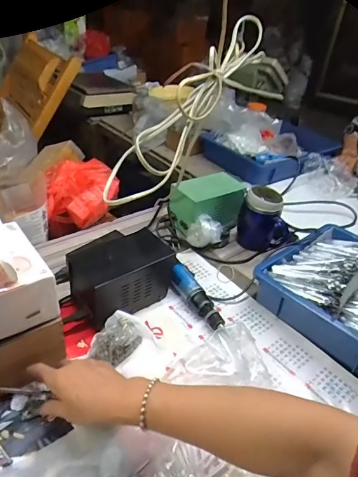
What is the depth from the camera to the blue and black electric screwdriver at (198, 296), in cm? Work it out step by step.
Edges: (173, 266), (217, 328)
Actual size parallel to the image plane: about 13.9 cm
Apparent size = sqrt((217 - 173)^2 + (328 - 266)^2) = 76 px
Focal length: about 360 px
Depth = focal length * actual size / apparent size = 360 * 13.9 / 76 = 65.8 cm
